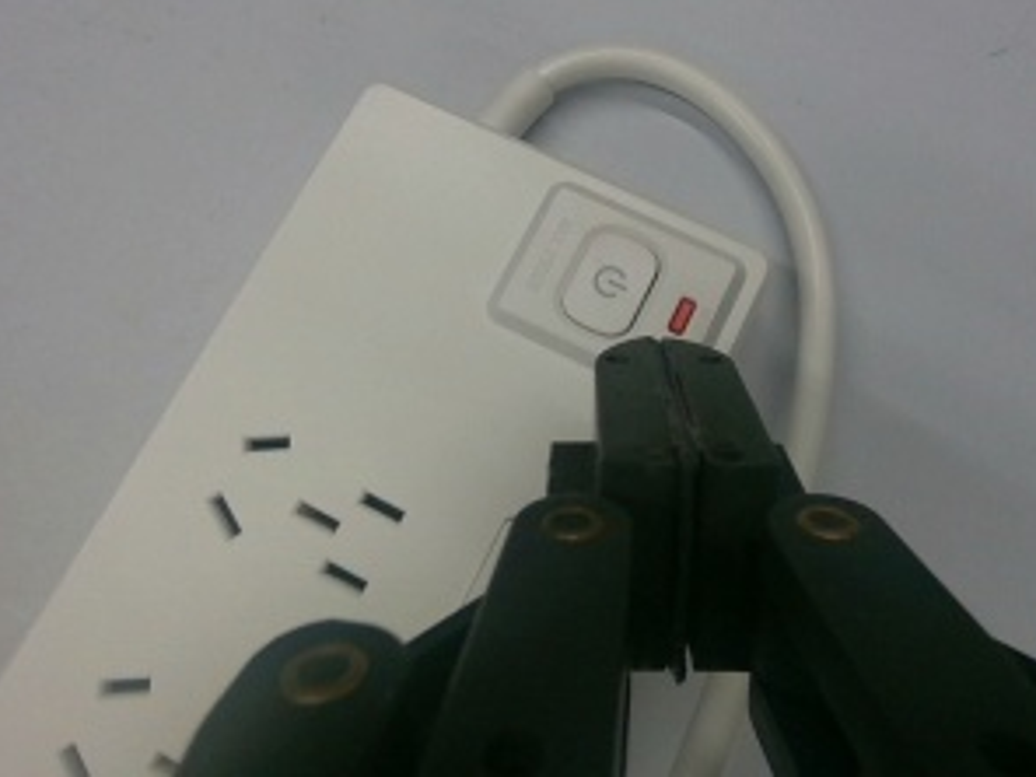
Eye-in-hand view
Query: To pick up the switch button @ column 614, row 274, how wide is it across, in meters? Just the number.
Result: 0.013
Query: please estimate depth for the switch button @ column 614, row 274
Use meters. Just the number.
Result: 0.134
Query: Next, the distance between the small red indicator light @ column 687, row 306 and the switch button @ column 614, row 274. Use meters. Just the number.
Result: 0.014
